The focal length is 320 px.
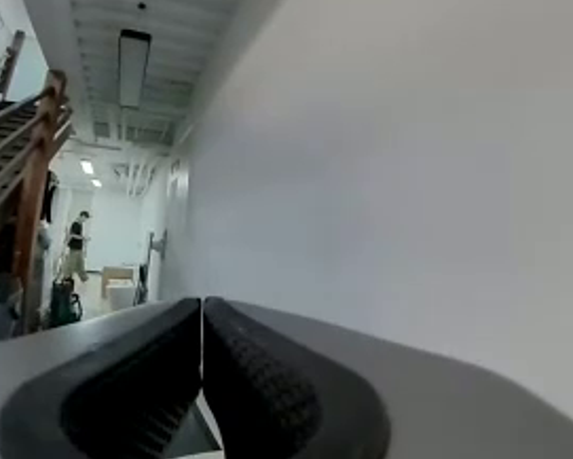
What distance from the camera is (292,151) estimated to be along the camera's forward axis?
106.8cm

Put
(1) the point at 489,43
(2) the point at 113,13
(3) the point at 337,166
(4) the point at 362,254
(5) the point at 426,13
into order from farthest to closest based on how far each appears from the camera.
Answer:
1. (2) the point at 113,13
2. (3) the point at 337,166
3. (4) the point at 362,254
4. (5) the point at 426,13
5. (1) the point at 489,43

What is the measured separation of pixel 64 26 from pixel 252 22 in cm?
135.3

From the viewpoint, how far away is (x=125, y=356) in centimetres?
6.3

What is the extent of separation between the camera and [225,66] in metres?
1.85

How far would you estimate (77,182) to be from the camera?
3690 millimetres

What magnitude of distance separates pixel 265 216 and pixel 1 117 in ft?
4.78

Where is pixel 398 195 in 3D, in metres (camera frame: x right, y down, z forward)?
(0.234, -0.064, 0.674)

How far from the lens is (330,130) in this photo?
878mm

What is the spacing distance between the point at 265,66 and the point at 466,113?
3.274ft

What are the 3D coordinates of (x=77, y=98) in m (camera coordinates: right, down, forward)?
(-2.129, -1.290, 2.623)

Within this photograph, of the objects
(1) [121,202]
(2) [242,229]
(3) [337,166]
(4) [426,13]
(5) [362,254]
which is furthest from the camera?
(1) [121,202]

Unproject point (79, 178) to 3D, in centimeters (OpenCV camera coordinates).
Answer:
(-277.3, -59.1, 370.2)

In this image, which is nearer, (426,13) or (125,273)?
(426,13)

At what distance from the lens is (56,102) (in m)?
2.00

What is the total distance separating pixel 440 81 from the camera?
1.828 feet

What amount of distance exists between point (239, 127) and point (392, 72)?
3.327ft

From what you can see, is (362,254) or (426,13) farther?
(362,254)

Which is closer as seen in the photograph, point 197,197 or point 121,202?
point 197,197

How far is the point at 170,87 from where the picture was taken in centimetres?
284.3

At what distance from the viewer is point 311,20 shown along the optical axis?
0.94m

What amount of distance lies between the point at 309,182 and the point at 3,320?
1.91 meters

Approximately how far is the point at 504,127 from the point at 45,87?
2828 mm
